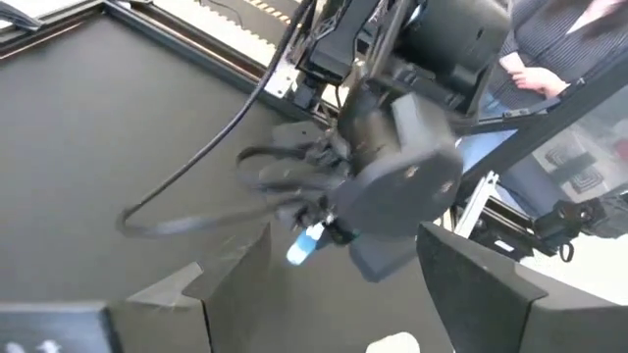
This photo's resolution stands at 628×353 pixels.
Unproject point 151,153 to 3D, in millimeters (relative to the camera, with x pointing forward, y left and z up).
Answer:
(409, 214, 34)

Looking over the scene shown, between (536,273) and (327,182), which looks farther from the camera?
(327,182)

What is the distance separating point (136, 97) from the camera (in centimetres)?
45.0

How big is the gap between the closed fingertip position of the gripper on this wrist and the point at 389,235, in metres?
0.10

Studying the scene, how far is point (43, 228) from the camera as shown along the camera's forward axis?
1.009 ft

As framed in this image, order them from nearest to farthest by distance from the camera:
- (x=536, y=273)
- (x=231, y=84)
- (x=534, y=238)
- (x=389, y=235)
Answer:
(x=536, y=273)
(x=389, y=235)
(x=231, y=84)
(x=534, y=238)

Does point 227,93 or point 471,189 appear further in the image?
point 471,189

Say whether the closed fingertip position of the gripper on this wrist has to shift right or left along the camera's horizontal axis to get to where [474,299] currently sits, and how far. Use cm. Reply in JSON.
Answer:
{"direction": "right", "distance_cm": 2.7}

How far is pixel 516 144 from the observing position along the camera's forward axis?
0.53 m

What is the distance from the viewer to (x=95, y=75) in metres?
0.44

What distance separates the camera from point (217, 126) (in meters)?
0.49

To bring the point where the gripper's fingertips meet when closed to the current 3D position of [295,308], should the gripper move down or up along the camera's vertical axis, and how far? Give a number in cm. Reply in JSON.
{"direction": "down", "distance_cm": 13.3}

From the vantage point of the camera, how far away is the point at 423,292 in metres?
0.47

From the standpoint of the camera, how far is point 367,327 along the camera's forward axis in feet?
1.31

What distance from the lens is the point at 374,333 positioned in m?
0.40

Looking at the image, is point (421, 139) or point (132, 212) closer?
point (421, 139)

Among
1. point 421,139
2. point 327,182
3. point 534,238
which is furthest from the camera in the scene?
point 534,238

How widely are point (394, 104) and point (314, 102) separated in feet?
1.34

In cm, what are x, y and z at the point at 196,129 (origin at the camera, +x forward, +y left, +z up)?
(46.5, 17.6, 7.2)

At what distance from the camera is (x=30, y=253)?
0.29m

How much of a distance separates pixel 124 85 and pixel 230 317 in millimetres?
490

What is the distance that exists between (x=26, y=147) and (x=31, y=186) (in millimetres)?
53

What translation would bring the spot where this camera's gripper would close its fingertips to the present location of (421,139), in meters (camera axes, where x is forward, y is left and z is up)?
(0.053, -0.043, 0.039)

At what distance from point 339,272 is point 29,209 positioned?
1.148ft

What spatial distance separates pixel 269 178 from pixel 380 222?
4.18 inches

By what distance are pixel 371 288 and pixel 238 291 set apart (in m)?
0.39

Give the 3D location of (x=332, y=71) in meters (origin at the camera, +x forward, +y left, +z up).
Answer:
(0.495, -0.024, 0.169)
